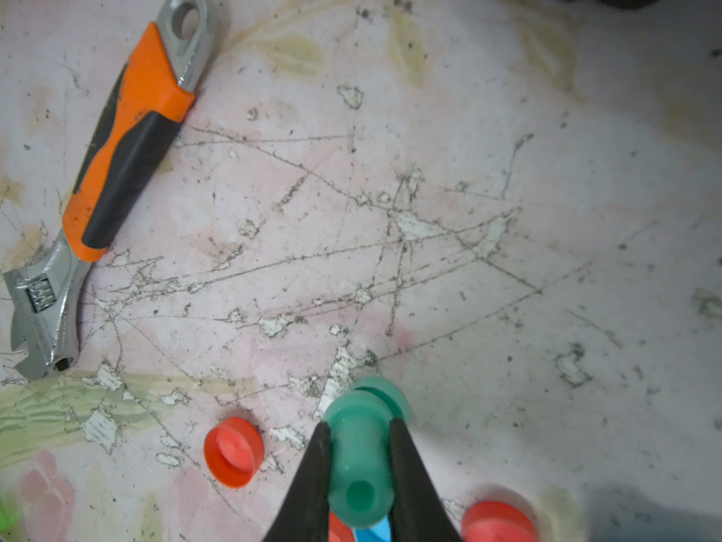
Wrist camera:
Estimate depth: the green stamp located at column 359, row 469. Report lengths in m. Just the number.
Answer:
0.074
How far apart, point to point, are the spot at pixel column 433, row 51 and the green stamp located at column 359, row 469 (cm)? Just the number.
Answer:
11.7
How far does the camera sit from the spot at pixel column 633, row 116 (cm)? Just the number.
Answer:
8.6
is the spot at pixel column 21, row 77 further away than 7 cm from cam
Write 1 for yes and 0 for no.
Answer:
1
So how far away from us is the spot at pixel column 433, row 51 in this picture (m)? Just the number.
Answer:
0.098
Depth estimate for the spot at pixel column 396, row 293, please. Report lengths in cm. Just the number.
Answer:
11.0
